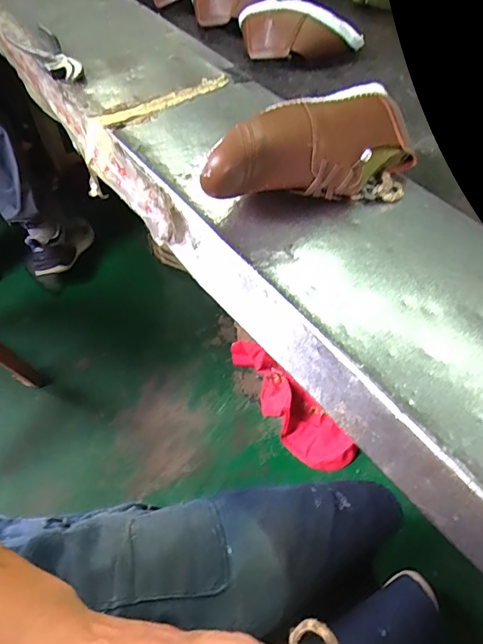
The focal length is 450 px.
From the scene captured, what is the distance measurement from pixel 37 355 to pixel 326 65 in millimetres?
936

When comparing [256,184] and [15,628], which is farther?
[256,184]

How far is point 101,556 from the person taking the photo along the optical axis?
0.38 meters

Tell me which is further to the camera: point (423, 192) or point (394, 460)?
point (423, 192)

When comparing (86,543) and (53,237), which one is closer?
(86,543)

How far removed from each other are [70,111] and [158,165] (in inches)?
6.57

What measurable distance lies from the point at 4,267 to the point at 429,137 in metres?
1.08

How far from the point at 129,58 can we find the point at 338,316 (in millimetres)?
488

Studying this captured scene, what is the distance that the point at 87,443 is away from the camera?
3.326 ft

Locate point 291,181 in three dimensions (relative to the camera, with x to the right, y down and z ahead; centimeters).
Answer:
(4.7, -13.3, 42.9)

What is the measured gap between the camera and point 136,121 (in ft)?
1.82

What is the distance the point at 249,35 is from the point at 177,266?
679mm

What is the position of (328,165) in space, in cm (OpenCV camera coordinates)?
(8.0, -14.3, 41.4)

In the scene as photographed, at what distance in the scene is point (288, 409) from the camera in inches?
39.26

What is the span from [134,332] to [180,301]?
145mm

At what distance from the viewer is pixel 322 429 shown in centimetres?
99.6

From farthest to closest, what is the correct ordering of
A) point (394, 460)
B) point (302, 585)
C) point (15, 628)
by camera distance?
point (302, 585) → point (394, 460) → point (15, 628)

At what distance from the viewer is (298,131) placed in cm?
41.1

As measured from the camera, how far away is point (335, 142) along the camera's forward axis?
408 mm

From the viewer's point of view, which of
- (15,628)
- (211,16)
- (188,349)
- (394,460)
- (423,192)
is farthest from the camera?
(188,349)

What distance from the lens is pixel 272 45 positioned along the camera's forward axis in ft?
2.22

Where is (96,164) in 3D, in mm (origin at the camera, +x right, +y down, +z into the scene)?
(-175, -190, 554)

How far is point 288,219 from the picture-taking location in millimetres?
452
